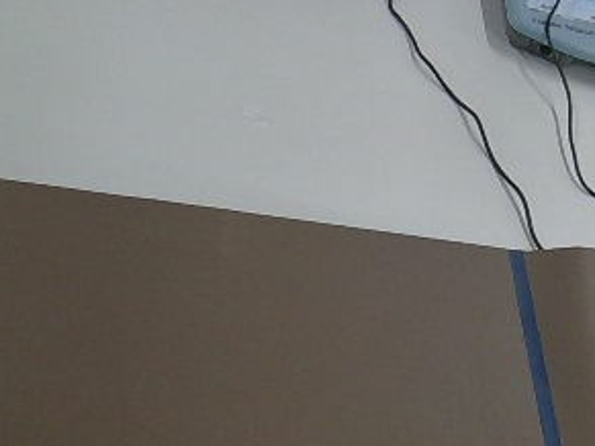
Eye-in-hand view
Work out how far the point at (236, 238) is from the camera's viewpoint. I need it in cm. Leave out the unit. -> 56.9
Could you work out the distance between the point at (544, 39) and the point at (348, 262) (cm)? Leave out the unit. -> 43.9
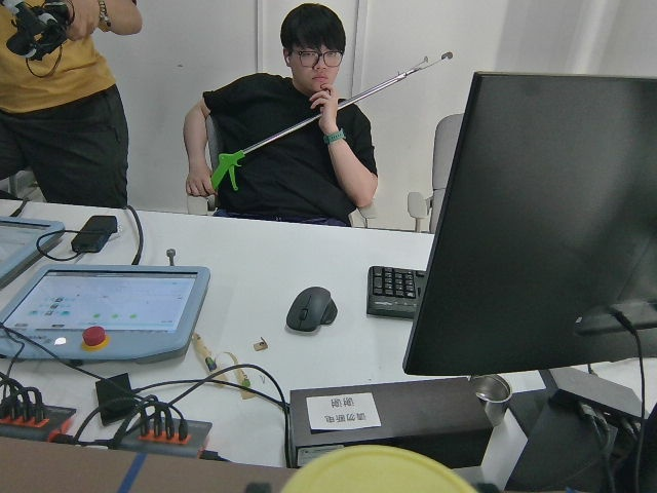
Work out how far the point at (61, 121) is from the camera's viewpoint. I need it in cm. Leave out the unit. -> 135.9
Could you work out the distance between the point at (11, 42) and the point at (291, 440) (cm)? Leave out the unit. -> 94.0
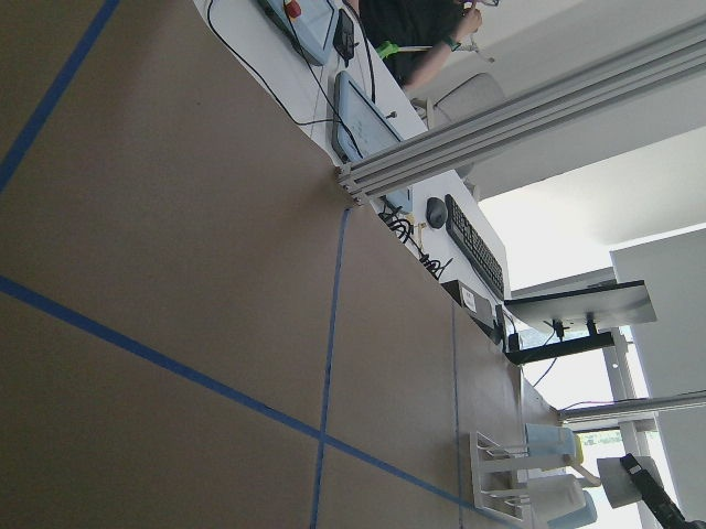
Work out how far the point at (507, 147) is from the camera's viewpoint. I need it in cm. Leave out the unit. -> 68.6
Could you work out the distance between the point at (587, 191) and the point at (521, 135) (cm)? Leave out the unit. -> 210.9
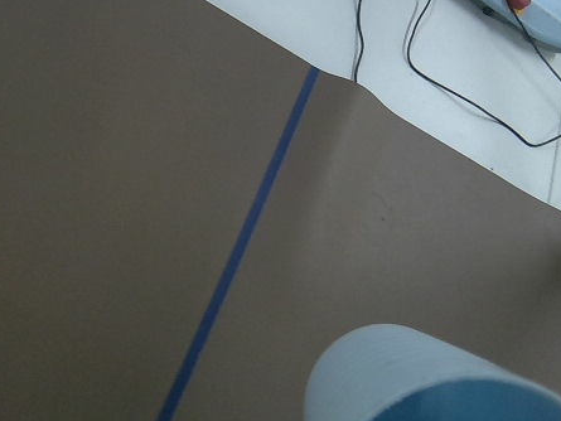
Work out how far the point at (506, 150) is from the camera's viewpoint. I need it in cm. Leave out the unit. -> 80.3
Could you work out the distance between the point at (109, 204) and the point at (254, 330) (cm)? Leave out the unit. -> 15.3
